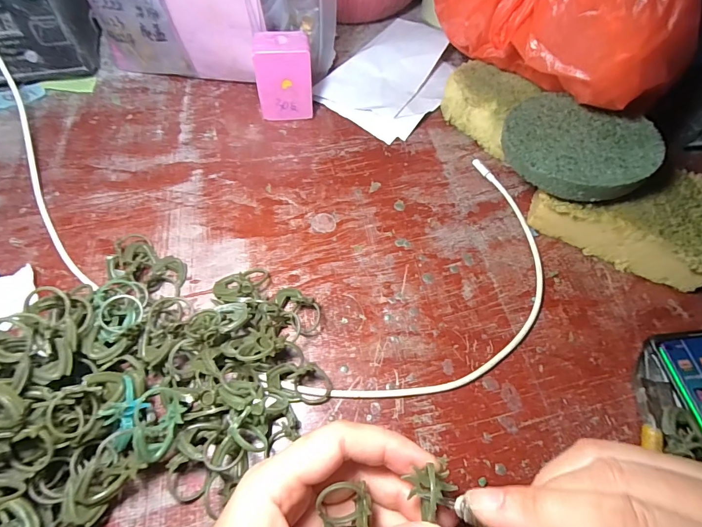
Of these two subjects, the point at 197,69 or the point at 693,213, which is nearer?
the point at 693,213

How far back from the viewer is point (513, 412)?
0.246 meters

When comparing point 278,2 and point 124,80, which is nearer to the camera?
point 278,2

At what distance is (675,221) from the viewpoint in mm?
286

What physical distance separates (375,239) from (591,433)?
19.4cm

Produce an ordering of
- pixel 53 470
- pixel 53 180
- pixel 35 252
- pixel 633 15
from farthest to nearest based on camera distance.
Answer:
pixel 53 180 → pixel 35 252 → pixel 633 15 → pixel 53 470

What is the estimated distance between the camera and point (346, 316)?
274mm

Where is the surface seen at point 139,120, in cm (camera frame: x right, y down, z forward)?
(-20.4, -13.7, 36.8)

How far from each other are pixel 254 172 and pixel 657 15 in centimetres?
29.6

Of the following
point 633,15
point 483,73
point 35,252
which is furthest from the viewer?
point 483,73

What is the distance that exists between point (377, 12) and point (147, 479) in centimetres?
50.0

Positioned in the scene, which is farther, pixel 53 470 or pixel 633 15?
pixel 633 15

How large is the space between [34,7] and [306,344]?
14.65 inches

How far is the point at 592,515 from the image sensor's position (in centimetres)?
12.2

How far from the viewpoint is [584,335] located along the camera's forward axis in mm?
277

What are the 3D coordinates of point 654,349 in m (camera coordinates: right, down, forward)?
(0.206, 0.058, 0.264)

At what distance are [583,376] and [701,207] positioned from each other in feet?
0.551

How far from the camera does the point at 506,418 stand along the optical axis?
244 mm

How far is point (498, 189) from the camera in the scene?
0.344 meters

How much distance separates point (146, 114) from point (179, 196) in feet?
0.384

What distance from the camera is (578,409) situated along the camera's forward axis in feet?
0.817

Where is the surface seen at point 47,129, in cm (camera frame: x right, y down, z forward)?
(-27.9, -12.3, 35.0)

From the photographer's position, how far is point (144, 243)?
0.285 m
